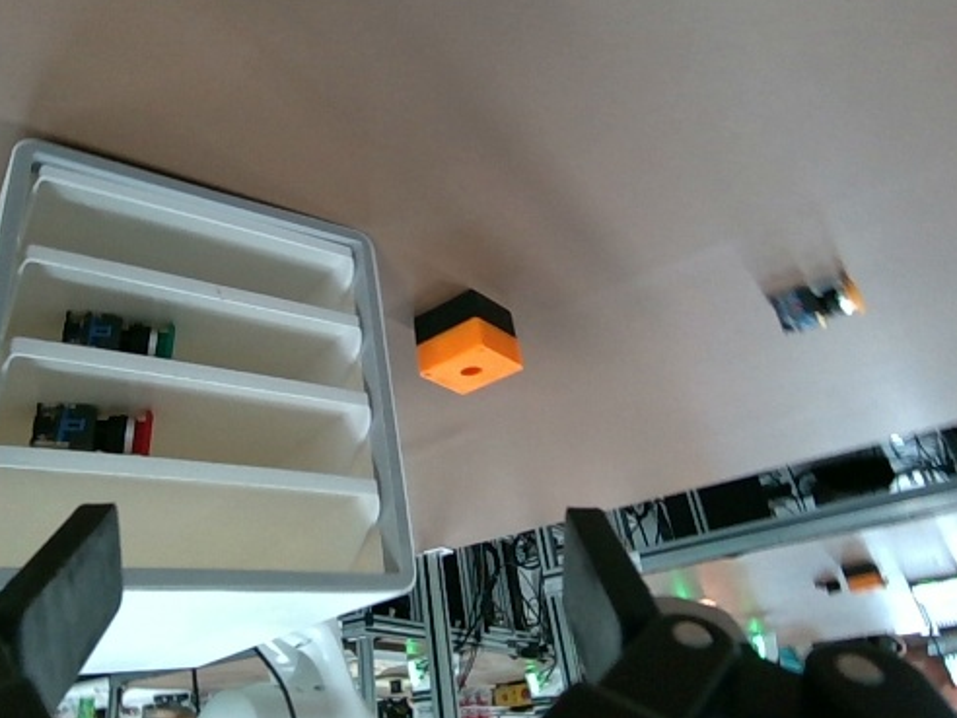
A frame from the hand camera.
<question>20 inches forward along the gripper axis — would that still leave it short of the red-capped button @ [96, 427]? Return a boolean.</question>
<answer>False</answer>
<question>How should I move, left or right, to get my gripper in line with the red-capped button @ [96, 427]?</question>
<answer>Left</answer>
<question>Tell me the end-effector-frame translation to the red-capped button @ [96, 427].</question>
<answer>Left: 7.6 inches, then down: 3.2 inches, then forward: 13.7 inches</answer>
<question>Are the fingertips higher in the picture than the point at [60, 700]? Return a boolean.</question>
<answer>True</answer>
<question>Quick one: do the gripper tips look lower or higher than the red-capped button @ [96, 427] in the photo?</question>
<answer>Lower</answer>
